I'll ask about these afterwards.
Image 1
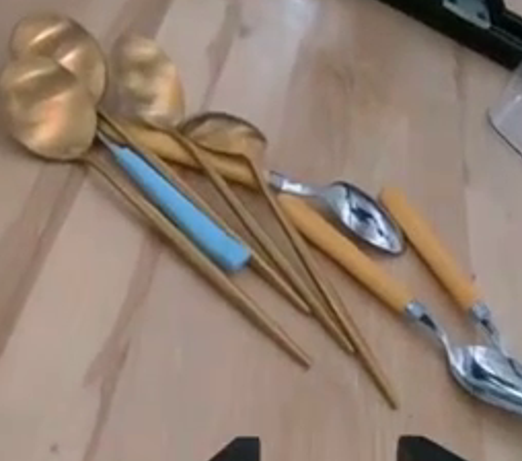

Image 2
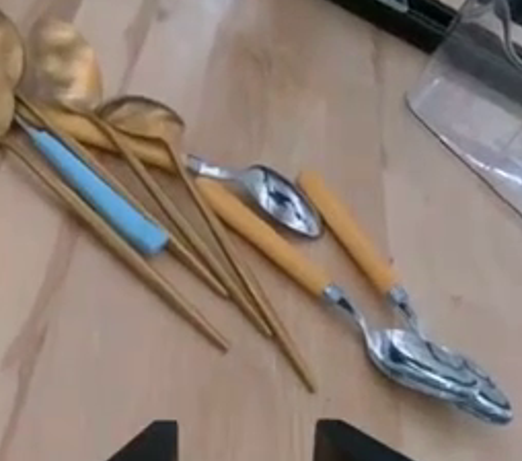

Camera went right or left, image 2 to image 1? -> left
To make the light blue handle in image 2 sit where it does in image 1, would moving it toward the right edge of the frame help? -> yes
